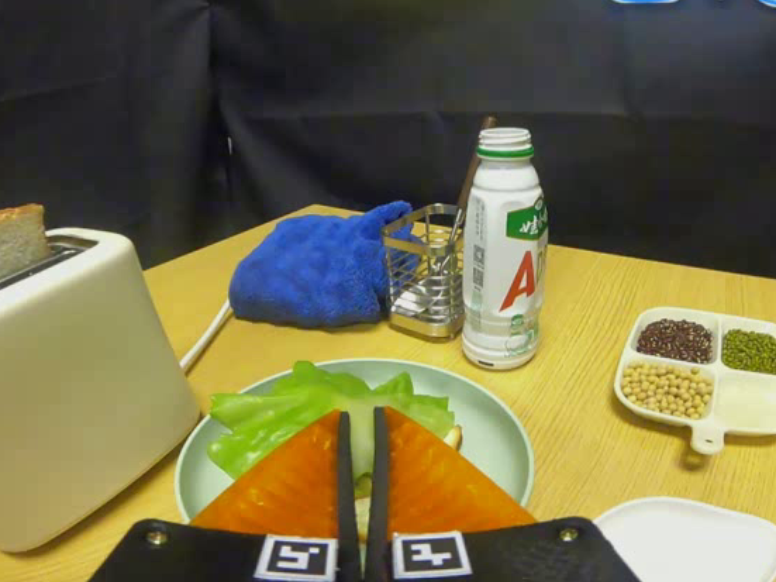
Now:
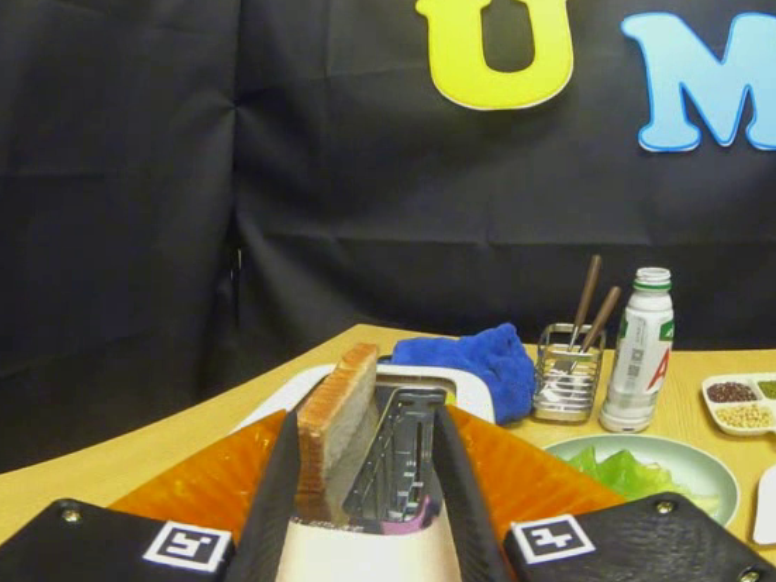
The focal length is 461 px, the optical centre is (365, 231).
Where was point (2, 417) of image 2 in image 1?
hidden
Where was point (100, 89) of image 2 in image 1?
[67, 15]
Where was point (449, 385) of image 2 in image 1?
[88, 247]
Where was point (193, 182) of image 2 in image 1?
[170, 82]
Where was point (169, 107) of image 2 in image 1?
[138, 18]
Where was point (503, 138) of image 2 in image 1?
[451, 2]
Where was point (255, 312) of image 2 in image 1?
[245, 202]
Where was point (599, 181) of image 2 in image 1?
[558, 41]
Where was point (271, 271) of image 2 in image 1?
[253, 160]
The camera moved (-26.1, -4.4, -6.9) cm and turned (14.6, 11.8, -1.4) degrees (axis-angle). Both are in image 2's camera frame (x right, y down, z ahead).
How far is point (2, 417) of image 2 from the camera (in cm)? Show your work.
Same point in image 1: hidden, so can't triangulate
Estimated depth ≈ 60.6 cm
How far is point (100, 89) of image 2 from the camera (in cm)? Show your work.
Same point in image 1: (67, 15)
Lens distortion: too large to triangulate
Estimated depth ≈ 78.4 cm
